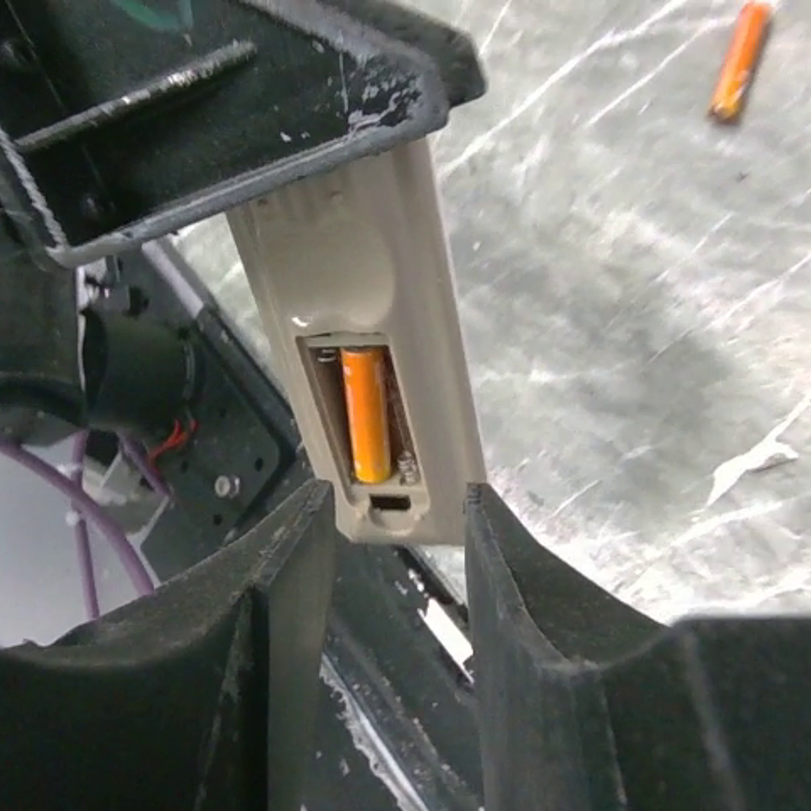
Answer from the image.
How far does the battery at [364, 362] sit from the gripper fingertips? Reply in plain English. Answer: 4.1 cm.
